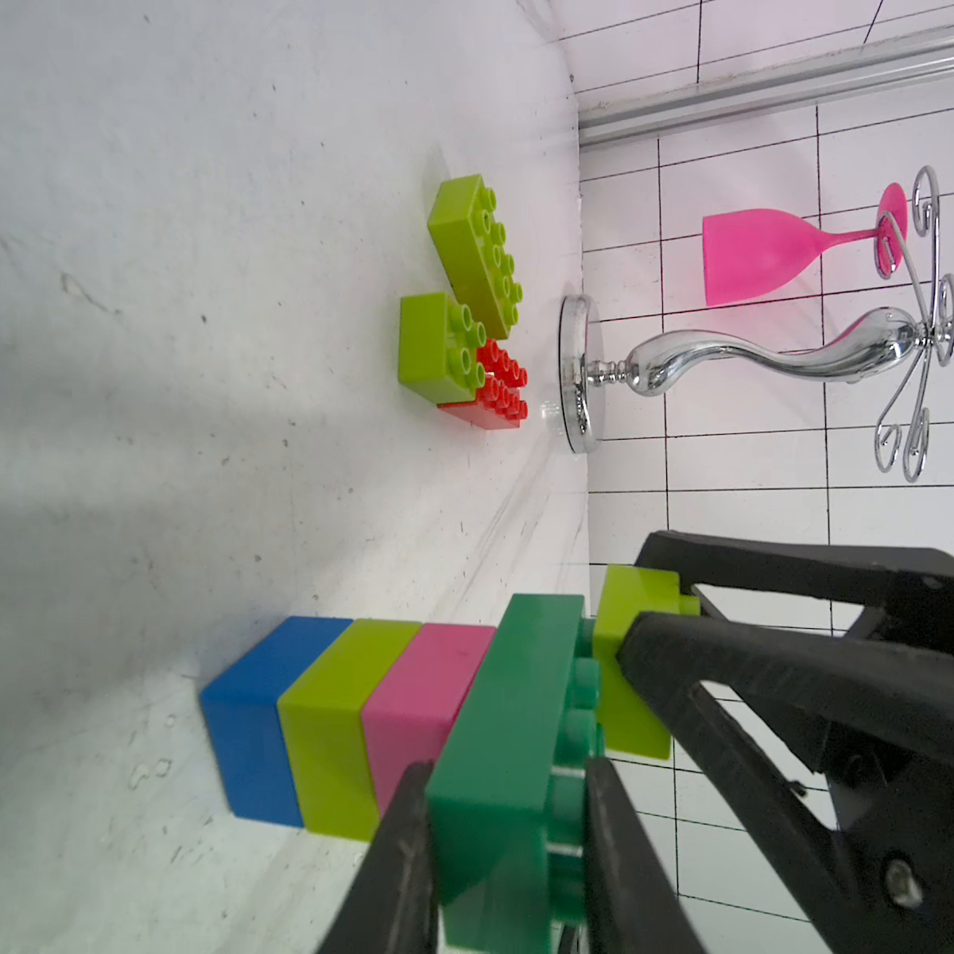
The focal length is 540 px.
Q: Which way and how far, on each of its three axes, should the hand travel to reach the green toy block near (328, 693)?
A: 37 mm to the left, 1 mm up, 18 mm forward
